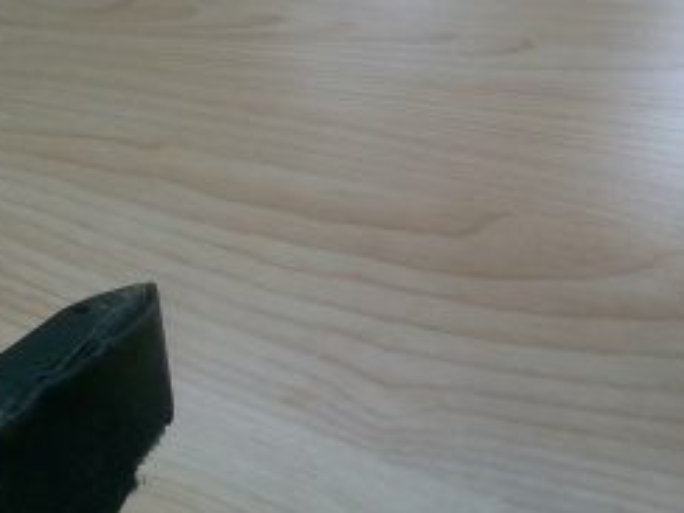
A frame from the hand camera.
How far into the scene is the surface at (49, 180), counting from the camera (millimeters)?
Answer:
That's 242 mm.
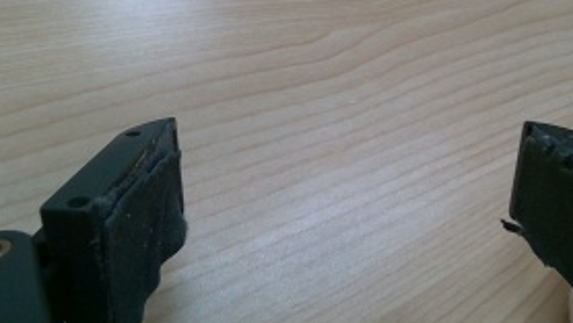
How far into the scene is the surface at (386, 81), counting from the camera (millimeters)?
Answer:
That's 170 mm.
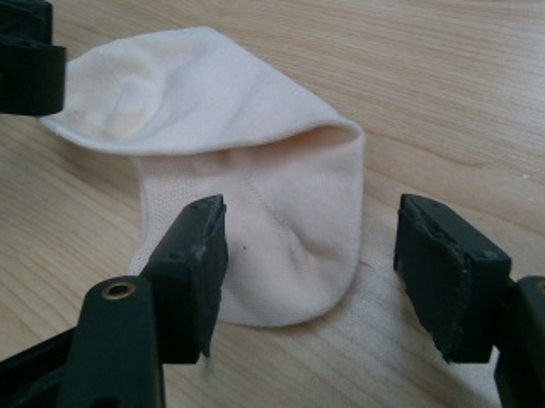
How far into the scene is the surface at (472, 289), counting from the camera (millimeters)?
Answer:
That's 66 mm.
